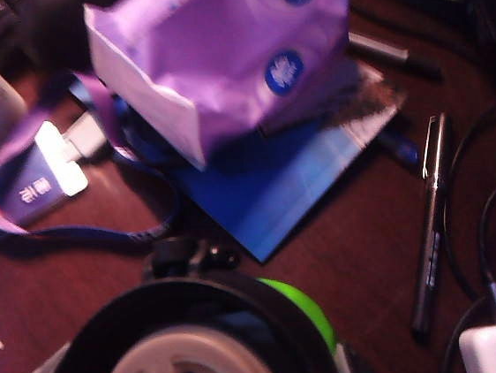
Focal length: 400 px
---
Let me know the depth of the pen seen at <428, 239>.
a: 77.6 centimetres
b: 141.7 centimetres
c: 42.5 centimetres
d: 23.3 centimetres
d
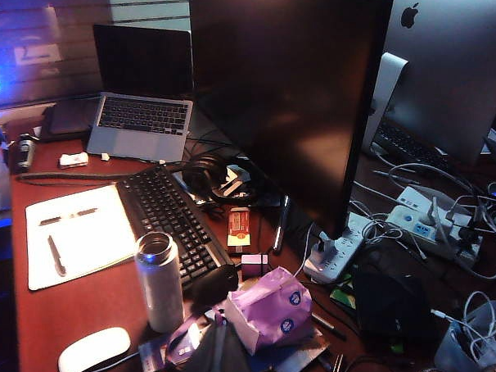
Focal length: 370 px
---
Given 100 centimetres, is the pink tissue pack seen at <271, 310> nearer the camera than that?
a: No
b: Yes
b
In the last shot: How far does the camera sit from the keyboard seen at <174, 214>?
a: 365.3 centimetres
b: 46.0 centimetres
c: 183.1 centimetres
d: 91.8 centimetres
d
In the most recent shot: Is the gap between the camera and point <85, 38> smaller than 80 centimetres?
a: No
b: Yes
a
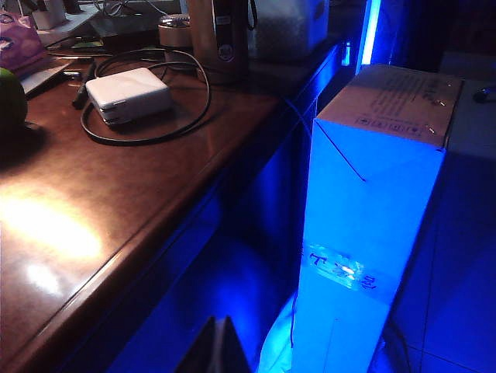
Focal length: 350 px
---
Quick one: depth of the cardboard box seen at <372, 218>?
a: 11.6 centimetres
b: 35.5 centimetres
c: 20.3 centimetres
b
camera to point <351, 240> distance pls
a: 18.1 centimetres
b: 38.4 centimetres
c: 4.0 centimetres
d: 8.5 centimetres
b
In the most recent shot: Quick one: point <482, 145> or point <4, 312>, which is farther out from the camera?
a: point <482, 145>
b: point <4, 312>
a
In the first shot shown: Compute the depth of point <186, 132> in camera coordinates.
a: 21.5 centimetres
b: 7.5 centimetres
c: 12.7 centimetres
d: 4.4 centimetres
a
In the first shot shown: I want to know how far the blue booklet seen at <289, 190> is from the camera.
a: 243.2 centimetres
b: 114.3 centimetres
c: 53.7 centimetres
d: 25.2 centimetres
d
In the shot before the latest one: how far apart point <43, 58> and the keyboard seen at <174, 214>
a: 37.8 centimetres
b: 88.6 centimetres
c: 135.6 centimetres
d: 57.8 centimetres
b
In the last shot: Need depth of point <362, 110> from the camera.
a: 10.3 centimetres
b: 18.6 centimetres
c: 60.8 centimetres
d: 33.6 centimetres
d
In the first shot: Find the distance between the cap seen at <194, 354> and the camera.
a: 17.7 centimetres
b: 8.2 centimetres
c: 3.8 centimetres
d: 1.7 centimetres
b
